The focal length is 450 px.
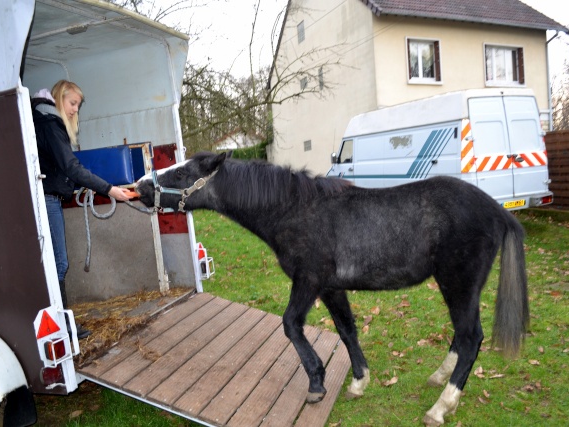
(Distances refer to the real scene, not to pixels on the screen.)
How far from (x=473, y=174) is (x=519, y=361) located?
5268mm

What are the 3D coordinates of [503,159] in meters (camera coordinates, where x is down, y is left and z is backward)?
(-1.07, -4.34, -8.80)

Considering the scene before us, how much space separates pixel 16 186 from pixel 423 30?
14.9m

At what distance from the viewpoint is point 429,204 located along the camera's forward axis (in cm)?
329

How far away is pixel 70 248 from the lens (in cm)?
519

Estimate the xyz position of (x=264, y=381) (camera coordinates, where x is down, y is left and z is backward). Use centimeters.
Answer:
(139, 16, -370)

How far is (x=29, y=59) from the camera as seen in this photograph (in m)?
4.97

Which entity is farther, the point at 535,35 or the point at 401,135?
the point at 535,35

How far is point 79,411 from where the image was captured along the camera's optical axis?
397 centimetres

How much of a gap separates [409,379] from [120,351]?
2487mm

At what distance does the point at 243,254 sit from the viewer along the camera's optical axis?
9.41 m

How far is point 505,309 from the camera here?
3.36 meters

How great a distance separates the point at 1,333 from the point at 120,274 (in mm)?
1769

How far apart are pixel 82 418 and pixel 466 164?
7618mm

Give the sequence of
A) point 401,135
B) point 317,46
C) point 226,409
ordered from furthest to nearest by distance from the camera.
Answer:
1. point 317,46
2. point 401,135
3. point 226,409

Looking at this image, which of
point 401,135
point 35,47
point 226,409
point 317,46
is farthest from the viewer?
point 317,46

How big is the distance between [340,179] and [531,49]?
1667 cm

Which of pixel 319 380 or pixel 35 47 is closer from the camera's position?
pixel 319 380

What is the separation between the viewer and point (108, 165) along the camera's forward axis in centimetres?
440

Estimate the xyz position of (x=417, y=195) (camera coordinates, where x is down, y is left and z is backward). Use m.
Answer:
(-0.14, -1.00, -3.35)

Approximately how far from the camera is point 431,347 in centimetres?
452

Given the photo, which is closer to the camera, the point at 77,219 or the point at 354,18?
the point at 77,219

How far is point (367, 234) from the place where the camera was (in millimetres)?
3370
